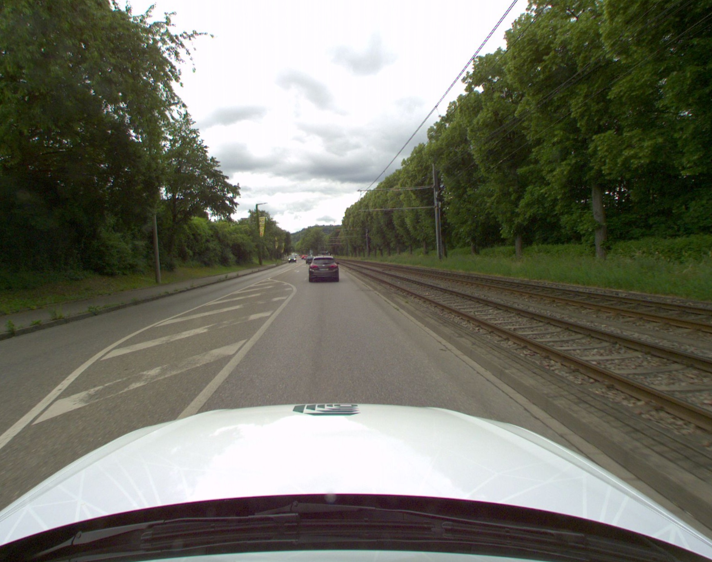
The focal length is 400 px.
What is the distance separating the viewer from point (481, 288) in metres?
16.9

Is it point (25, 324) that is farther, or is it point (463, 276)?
point (463, 276)

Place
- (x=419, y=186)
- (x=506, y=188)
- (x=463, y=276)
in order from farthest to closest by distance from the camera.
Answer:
1. (x=419, y=186)
2. (x=506, y=188)
3. (x=463, y=276)

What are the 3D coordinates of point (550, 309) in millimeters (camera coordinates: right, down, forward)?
(4914, 694, 10731)

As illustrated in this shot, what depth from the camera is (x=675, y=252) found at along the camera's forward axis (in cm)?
1640

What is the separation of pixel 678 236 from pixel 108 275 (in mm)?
27185

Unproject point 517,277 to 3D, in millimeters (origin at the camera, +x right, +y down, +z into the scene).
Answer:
(7754, -200, 20234)

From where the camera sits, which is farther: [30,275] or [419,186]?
[419,186]

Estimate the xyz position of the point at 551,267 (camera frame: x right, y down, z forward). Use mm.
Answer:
(8530, -633, 18410)

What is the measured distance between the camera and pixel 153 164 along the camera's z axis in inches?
589

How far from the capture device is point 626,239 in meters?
20.6

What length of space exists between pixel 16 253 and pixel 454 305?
1751cm

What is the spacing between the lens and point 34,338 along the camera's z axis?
8.38 metres

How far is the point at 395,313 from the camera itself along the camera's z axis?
409 inches

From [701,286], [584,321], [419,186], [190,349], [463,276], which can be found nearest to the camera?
[190,349]

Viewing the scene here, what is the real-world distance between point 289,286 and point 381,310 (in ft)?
30.6

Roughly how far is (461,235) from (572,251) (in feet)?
63.1

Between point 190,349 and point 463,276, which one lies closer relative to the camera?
point 190,349

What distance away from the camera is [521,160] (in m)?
27.1

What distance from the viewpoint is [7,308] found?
37.8ft

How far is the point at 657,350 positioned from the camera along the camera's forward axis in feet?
20.8

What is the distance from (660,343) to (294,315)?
7346mm

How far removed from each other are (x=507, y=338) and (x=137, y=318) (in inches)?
367
